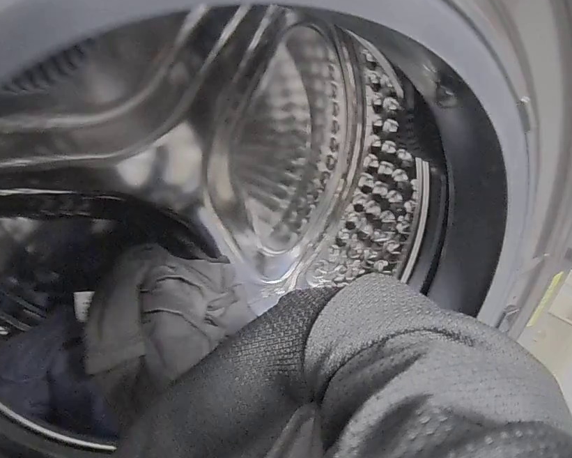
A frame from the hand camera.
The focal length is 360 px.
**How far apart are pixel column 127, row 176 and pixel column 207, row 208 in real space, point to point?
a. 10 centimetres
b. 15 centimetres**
a

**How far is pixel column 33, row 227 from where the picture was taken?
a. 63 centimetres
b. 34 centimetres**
b

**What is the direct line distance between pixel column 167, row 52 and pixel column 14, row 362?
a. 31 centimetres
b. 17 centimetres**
a

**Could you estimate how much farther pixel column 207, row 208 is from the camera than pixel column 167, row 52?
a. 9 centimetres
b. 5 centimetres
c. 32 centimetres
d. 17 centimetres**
a

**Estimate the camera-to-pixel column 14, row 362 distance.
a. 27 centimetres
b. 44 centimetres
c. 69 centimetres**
a

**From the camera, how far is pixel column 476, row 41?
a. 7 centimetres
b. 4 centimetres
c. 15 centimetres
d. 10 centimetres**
d

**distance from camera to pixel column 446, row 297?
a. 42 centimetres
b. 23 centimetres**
b

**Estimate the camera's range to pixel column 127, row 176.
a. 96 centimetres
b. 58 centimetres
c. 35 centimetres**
c

